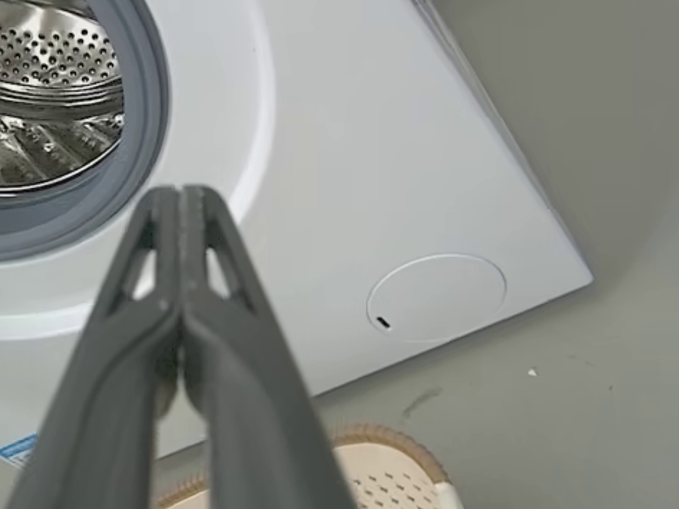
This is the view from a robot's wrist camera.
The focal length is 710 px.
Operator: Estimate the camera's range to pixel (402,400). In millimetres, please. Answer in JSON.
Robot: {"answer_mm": 721}
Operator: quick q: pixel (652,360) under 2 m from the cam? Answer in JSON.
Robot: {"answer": true}
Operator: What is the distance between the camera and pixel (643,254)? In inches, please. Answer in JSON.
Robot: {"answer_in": 27.0}
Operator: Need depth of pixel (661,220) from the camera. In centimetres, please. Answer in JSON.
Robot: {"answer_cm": 69.6}
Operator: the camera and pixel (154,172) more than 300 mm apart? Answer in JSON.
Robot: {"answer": true}
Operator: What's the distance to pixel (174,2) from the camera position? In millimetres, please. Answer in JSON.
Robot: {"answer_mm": 433}
